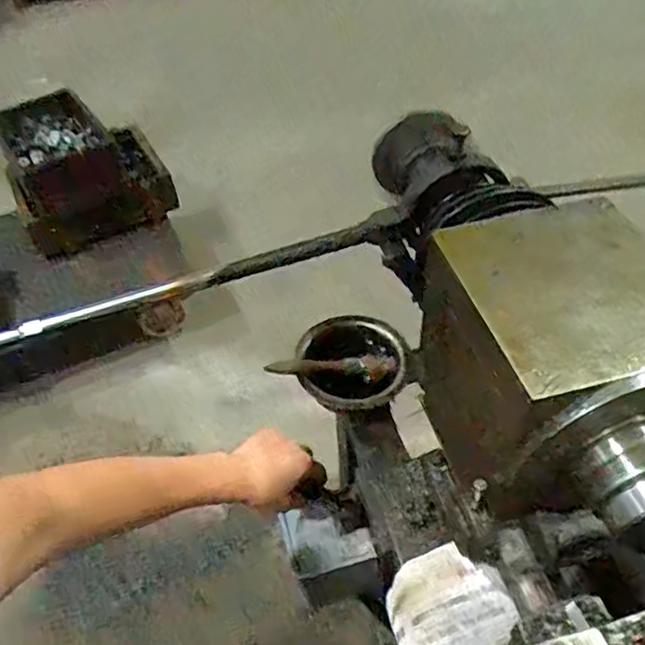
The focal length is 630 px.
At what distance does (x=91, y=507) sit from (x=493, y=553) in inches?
13.07

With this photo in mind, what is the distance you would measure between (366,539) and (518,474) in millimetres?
255

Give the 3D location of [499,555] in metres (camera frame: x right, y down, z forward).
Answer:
(0.143, 0.187, 0.503)

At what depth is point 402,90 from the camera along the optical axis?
2.085 feet

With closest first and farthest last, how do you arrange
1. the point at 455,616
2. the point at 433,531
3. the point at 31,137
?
1. the point at 455,616
2. the point at 433,531
3. the point at 31,137

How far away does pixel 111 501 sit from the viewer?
529mm

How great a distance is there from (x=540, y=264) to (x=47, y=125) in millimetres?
1296

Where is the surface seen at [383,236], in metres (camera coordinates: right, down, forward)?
(0.061, -0.087, 0.630)

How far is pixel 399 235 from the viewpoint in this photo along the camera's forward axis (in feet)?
2.084

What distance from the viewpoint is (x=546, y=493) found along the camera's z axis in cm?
50.7

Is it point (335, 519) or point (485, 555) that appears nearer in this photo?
point (485, 555)

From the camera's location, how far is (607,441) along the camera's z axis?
413mm

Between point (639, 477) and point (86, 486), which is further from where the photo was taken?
point (86, 486)

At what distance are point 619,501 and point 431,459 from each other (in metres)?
0.299

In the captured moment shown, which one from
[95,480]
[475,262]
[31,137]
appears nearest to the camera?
[475,262]

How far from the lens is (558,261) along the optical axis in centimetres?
47.6

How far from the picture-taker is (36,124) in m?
1.410

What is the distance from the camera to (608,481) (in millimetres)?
404

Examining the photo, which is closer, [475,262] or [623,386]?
[623,386]

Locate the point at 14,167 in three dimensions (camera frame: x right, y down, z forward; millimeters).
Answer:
(-755, -379, 1533)

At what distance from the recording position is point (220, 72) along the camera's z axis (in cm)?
37.2

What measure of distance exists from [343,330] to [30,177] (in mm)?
1197

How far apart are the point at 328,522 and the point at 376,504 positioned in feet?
0.218
